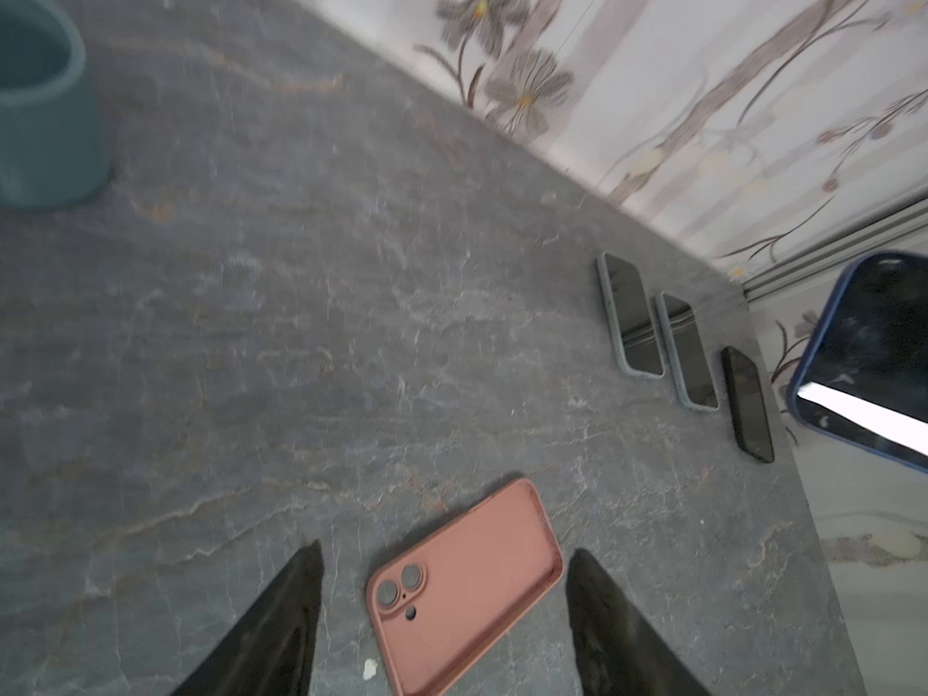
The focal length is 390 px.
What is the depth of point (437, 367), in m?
0.32
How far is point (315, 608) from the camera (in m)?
0.09
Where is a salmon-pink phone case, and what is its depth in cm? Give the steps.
Location: (472, 578)
Opposite edges: (381, 650), (554, 535)
Span in pixels = sqrt((554 - 381)^2 + (650 - 535)^2) = 208 px
True span: about 15.3 cm
Depth = focal length * true span / span in pixels = 390 * 15.3 / 208 = 28.7 cm
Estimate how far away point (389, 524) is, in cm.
25.5
